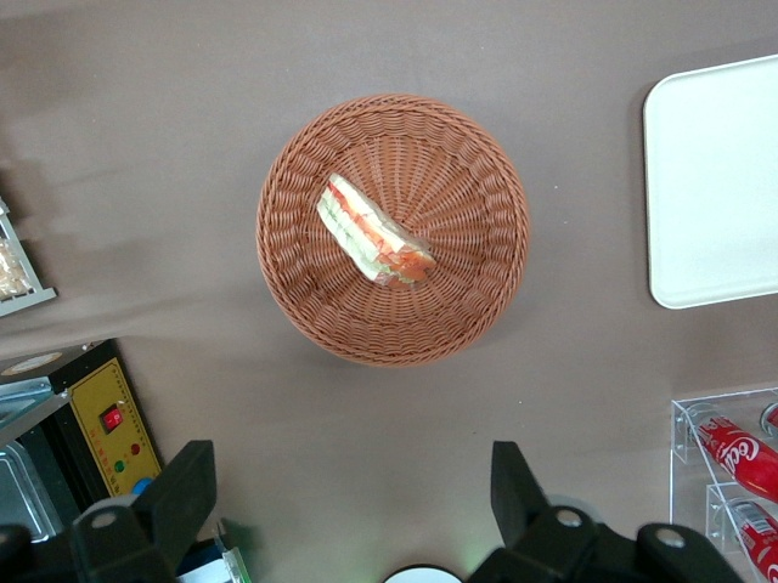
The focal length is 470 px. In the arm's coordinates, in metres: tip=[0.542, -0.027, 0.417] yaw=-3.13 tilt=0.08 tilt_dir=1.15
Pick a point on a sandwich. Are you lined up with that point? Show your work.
Sandwich: pixel (373, 231)
Going straight down, the gripper lands at: (388, 279)
Error right in the image ≈ -0.013 m
Error up in the image ≈ 0.045 m
Image right, in the arm's axes = (cos(yaw), sin(yaw)) = (cos(-3.13), sin(-3.13)) = (-1.000, -0.012)
Image up, in the arm's axes = (-sin(yaw), cos(yaw)) = (0.012, -1.000)
Move = error right × image right + error up × image up = -0.013 × (-1.000, -0.012) + 0.045 × (0.012, -1.000) = (0.014, -0.045) m
New position = tip + move = (0.542, -0.027) + (0.014, -0.045) = (0.556, -0.072) m
Length of the move = √(0.014² + (-0.045)²) = 0.047 m
Lined up (within 0.02 m)? 0.047 ≥ 0.02, so no
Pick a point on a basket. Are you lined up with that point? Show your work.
Basket: pixel (473, 292)
Going straight down, the gripper lands at: (388, 279)
Error right in the image ≈ 0.096 m
Error up in the image ≈ -0.035 m
Image right, in the arm's axes = (cos(yaw), sin(yaw)) = (cos(-3.13), sin(-3.13)) = (-1.000, -0.012)
Image up, in the arm's axes = (-sin(yaw), cos(yaw)) = (0.012, -1.000)
Move = error right × image right + error up × image up = 0.096 × (-1.000, -0.012) + (-0.035) × (0.012, -1.000) = (-0.096, 0.034) m
New position = tip + move = (0.542, -0.027) + (-0.096, 0.034) = (0.446, 0.007) m
Length of the move = √((-0.096)² + 0.034²) = 0.102 m
Lined up (within 0.02 m)? 0.102 ≥ 0.02, so no
